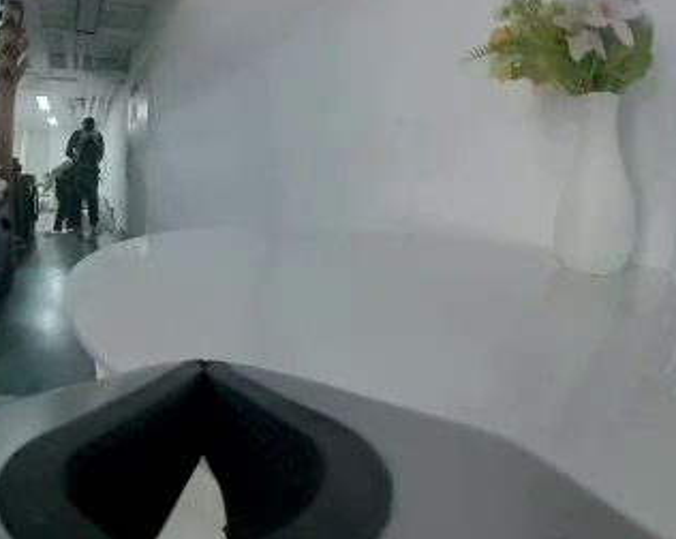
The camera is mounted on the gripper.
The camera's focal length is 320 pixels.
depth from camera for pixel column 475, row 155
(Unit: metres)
Looks like 0.589 m.

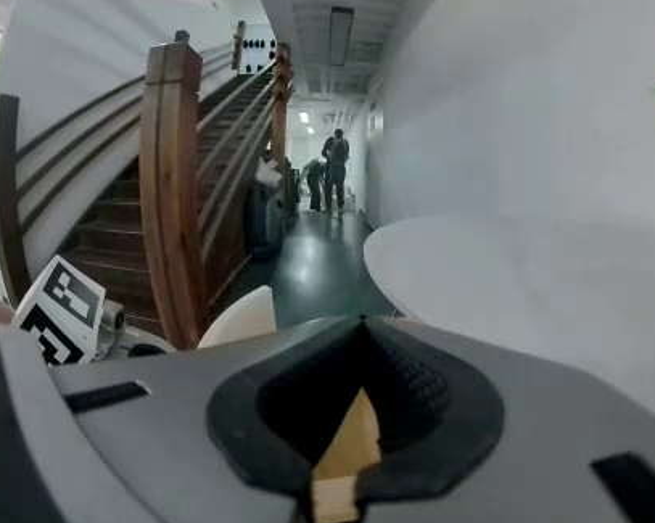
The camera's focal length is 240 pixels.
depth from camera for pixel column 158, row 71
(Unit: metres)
Looks like 0.642 m.

